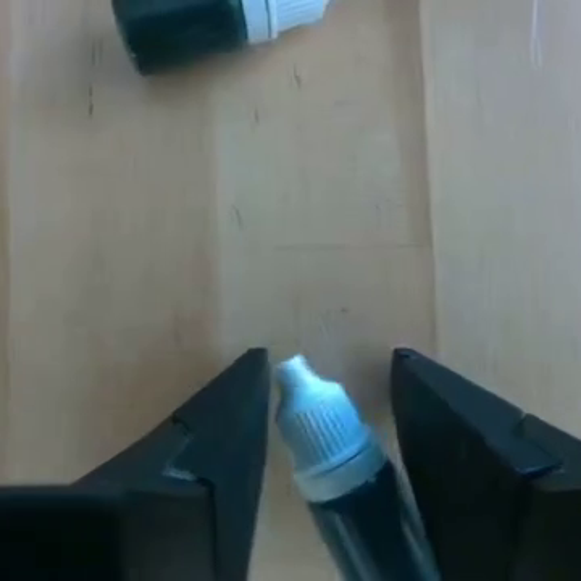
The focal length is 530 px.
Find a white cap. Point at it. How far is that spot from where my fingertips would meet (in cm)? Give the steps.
Where the fingertips would meet: pixel (342, 379), depth ≈ 10.9 cm
White cap: pixel (338, 457), depth ≈ 8.9 cm
Ahead = object depth - fingertip depth = 8.9 - 10.9 = -2.0 cm
Right of the fingertips ≈ -0.3 cm
Down from the fingertips ≈ 1.0 cm
Straight-line distance = √(ahead² + right² + down²) = √((-2.0)² + (-0.3)² + 1.0²) = 2.3 cm
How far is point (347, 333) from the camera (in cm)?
10.8
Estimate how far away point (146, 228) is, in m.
0.107
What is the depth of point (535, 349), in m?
0.109
